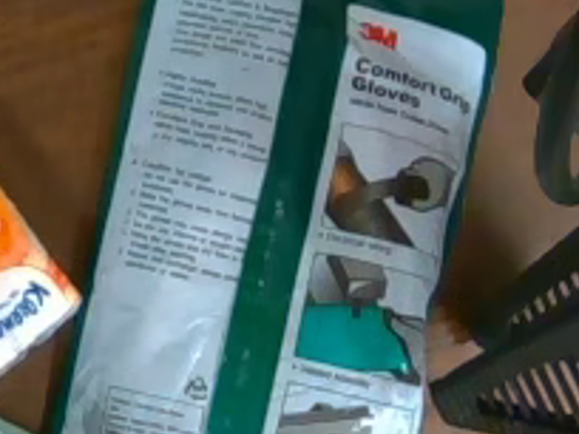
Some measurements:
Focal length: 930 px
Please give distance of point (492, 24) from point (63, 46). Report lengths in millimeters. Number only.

163

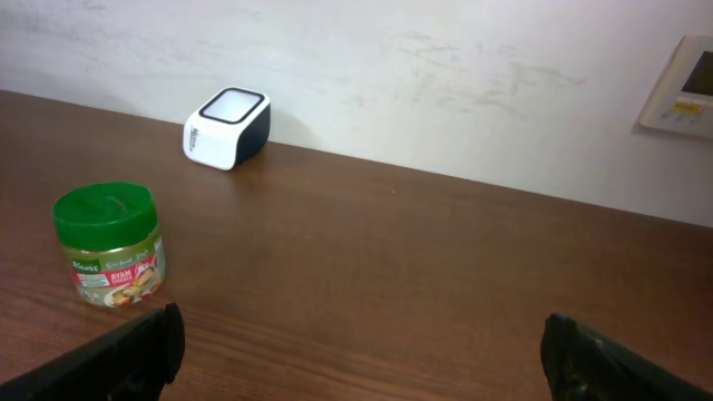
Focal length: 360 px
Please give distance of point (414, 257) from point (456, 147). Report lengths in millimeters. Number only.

267

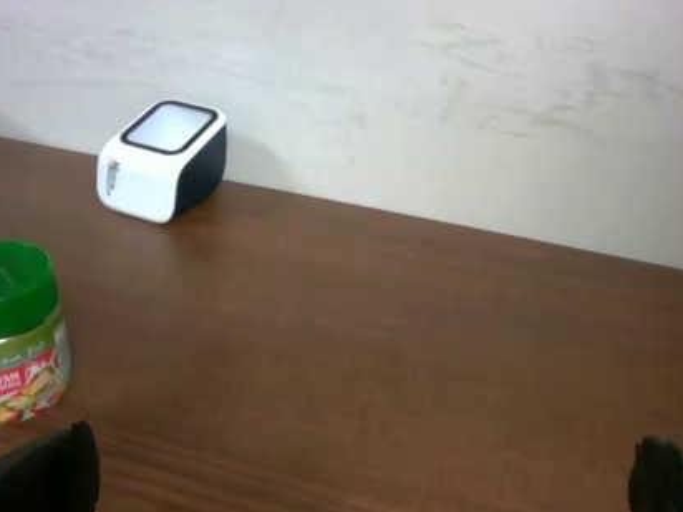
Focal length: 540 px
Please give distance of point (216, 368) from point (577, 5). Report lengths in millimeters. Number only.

465

